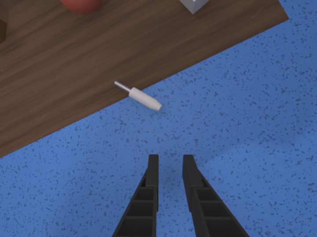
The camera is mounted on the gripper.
Question: Does the camera see the point at <28, 63> from a shorter distance than the plug at <141, 97>?
Answer: no

Question: What's the camera depth reading for the point at <127, 55>?
Answer: about 16.9 cm

Question: Find the depth of the point at <76, 131>.
Answer: about 17.1 cm

Question: Give the depth of the point at <258, 61> relative to the camera.
Answer: about 15.4 cm

Question: Give me the depth of the point at <230, 47>.
Answer: about 15.8 cm

Question: is the point at <35, 116> closer than 40 cm to the camera
Answer: yes

